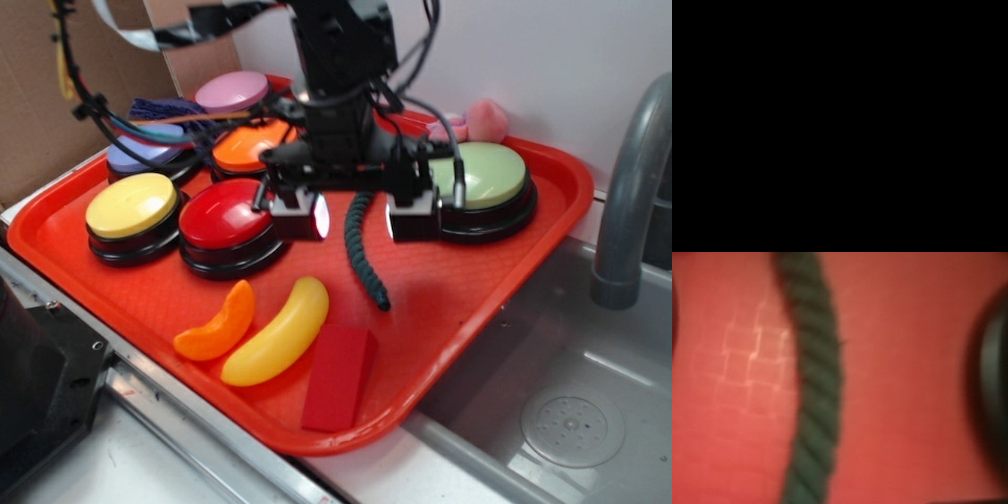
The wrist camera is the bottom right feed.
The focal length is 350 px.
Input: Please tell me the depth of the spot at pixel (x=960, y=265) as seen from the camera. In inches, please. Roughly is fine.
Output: 5
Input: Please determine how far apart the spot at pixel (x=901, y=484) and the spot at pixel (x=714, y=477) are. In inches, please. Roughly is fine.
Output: 2
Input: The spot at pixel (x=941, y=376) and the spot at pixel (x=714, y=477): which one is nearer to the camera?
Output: spot at pixel (x=714, y=477)
